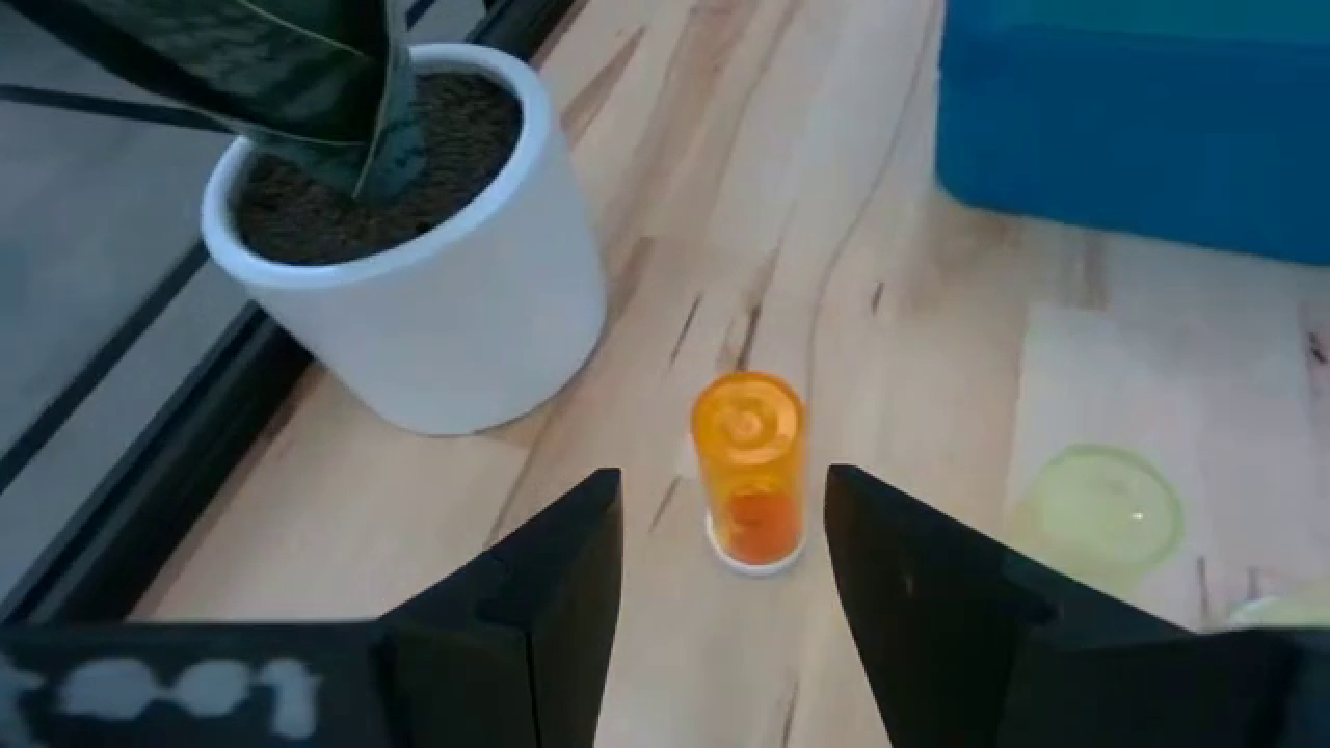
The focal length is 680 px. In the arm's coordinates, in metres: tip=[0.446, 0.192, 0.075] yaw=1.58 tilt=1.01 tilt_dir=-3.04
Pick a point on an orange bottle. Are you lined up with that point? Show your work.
Orange bottle: at (751, 468)
Where the gripper would land if lowered straight down: (756, 634)
Offset right in the picture ≈ 0.003 m
Offset up in the picture ≈ 0.016 m
Picture right, in the arm's axes = (cos(yaw), sin(yaw)) = (cos(1.58), sin(1.58)) = (-0.009, 1.000)
Picture up, in the arm's axes = (-sin(yaw), cos(yaw)) = (-1.000, -0.009)
Move = offset right × picture right + offset up × picture up = 0.003 × (-0.009, 1.000) + 0.016 × (-1.000, -0.009) = (-0.016, 0.003) m
New position = tip + move = (0.446, 0.192) + (-0.016, 0.003) = (0.430, 0.195) m
Distance to move = √((-0.016)² + 0.003²) = 0.016 m
Lined up (within 0.02 m)? 0.016 < 0.02, so yes
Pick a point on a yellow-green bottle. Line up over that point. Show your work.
Yellow-green bottle: at (1098, 512)
Where the gripper would land if lowered straight down: (756, 634)
Offset right in the picture ≈ 0.090 m
Offset up in the picture ≈ 0.025 m
Picture right, in the arm's axes = (cos(yaw), sin(yaw)) = (cos(1.58), sin(1.58)) = (-0.009, 1.000)
Picture up, in the arm's axes = (-sin(yaw), cos(yaw)) = (-1.000, -0.009)
Move = offset right × picture right + offset up × picture up = 0.090 × (-0.009, 1.000) + 0.025 × (-1.000, -0.009) = (-0.026, 0.090) m
New position = tip + move = (0.446, 0.192) + (-0.026, 0.090) = (0.420, 0.282) m
Distance to move = √((-0.026)² + 0.090²) = 0.094 m
Lined up before moving (within 0.02 m)? 0.094 ≥ 0.02, so no
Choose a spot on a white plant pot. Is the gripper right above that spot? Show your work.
White plant pot: at (406, 262)
Where the gripper would land if lowered straight down: (756, 634)
Offset right in the picture ≈ -0.069 m
Offset up in the picture ≈ 0.062 m
Picture right, in the arm's axes = (cos(yaw), sin(yaw)) = (cos(1.58), sin(1.58)) = (-0.009, 1.000)
Picture up, in the arm's axes = (-sin(yaw), cos(yaw)) = (-1.000, -0.009)
Move = offset right × picture right + offset up × picture up = -0.069 × (-0.009, 1.000) + 0.062 × (-1.000, -0.009) = (-0.061, -0.070) m
New position = tip + move = (0.446, 0.192) + (-0.061, -0.070) = (0.385, 0.122) m
Distance to move = √((-0.061)² + (-0.070)²) = 0.093 m
Lined up (within 0.02 m)? 0.093 ≥ 0.02, so no
